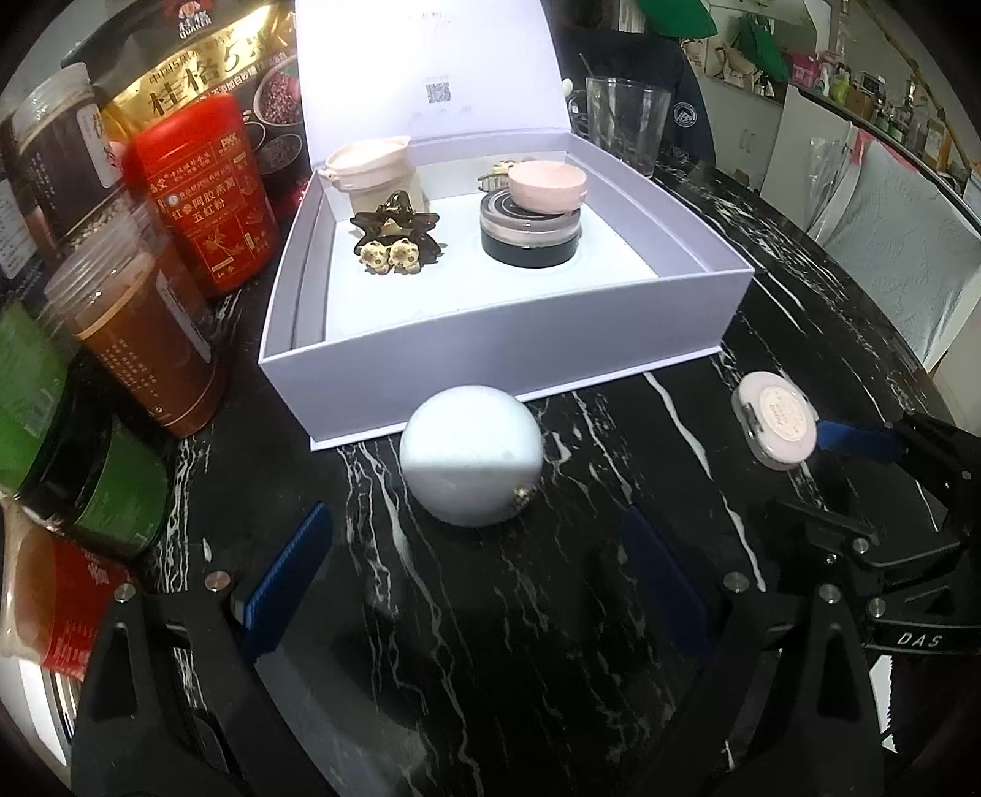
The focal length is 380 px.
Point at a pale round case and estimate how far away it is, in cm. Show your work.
Position in the image: (471, 463)
Edge pixels: (398, 456), (544, 456)
Apparent size = 544 − 398 = 146 px
Real size ≈ 4.8 cm
Distance from the camera = focal length × real size / apparent size = 380 × 4.8 / 146 = 12.5 cm
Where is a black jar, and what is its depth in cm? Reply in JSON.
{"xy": [531, 236], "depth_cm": 21.2}
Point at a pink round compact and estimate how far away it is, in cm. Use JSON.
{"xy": [777, 423], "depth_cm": 14.4}
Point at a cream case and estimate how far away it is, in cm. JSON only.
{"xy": [374, 169], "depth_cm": 19.9}
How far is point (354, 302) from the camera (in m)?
0.22
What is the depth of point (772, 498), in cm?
13.3
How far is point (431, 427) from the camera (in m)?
0.12
